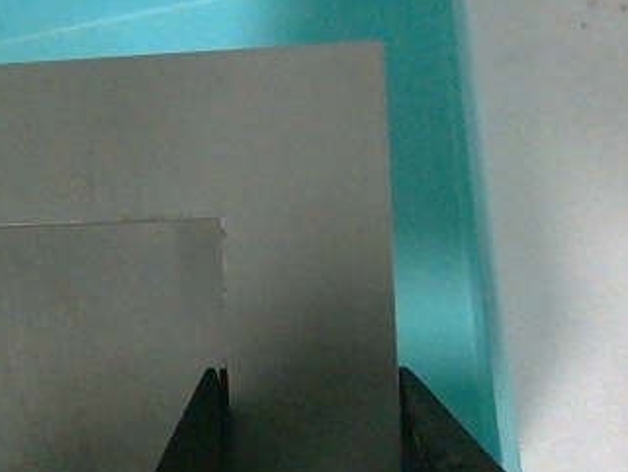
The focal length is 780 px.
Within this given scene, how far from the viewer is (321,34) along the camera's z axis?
1.083ft

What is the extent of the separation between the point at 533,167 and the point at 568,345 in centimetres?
6.6

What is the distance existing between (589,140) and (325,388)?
0.240m

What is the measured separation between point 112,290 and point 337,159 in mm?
38

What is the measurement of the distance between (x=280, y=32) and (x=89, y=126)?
256 mm

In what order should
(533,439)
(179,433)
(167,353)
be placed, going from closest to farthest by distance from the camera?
(179,433)
(167,353)
(533,439)

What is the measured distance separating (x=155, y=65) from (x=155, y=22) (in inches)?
10.89

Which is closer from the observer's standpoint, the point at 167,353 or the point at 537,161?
the point at 167,353

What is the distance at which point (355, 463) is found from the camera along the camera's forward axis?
8.9cm

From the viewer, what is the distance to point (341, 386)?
90 millimetres

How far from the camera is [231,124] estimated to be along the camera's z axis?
89 mm

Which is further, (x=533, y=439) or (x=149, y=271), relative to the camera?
(x=533, y=439)

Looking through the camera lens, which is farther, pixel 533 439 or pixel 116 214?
pixel 533 439

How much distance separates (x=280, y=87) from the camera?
0.294 feet

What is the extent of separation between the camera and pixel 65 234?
10.5 centimetres

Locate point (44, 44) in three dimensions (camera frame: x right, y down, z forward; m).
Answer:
(-0.131, -0.093, 0.362)

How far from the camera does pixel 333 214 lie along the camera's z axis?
9.0 cm

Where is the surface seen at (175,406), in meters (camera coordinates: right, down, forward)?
(-0.019, 0.023, 0.105)

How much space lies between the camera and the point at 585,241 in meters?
0.294

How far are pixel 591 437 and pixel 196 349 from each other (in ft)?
0.707

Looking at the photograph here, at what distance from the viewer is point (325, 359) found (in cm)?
9.0

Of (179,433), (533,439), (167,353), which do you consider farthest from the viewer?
(533,439)

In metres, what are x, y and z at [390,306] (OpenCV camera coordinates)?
(0.008, 0.008, 0.090)
